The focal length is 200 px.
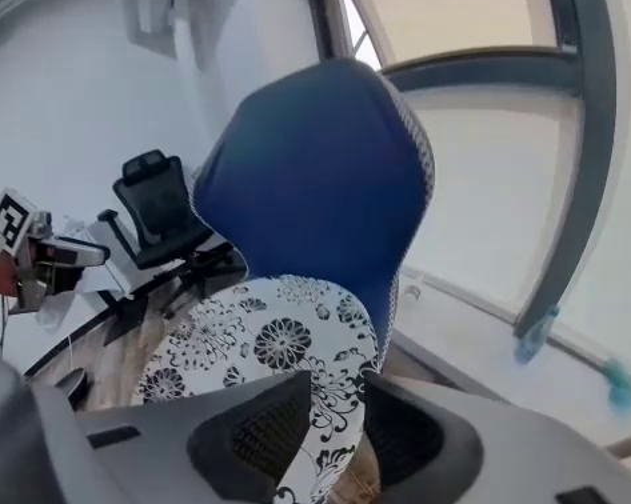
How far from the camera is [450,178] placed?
1.938 feet

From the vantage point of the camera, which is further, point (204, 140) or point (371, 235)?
point (204, 140)

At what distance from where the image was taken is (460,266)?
0.671 m

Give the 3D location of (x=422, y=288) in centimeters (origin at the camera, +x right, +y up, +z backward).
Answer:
(45.0, -15.2, -76.8)

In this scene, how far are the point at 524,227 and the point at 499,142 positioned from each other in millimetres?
273

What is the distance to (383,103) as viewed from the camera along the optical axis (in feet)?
0.681

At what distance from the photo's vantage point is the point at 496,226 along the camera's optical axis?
509mm

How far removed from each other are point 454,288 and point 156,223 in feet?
5.671

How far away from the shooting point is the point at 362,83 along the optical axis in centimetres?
22.7

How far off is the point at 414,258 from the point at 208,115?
1.398 m

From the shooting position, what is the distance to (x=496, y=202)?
0.485m

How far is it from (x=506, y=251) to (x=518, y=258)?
4.7 cm

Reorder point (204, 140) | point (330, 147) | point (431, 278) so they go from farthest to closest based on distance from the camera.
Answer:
1. point (204, 140)
2. point (431, 278)
3. point (330, 147)

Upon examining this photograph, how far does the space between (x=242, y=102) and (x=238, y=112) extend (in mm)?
24

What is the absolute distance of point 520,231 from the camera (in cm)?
44.6

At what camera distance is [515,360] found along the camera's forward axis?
387 mm

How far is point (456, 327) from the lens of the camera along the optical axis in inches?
22.17

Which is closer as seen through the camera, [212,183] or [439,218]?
[212,183]

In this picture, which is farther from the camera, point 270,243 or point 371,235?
point 270,243

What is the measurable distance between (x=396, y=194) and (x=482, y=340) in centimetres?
63.4

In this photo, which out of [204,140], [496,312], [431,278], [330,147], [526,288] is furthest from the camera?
[204,140]

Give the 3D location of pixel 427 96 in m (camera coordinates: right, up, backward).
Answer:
(0.351, 0.527, -0.523)

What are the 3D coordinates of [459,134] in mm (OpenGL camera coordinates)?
(441, 388, -501)
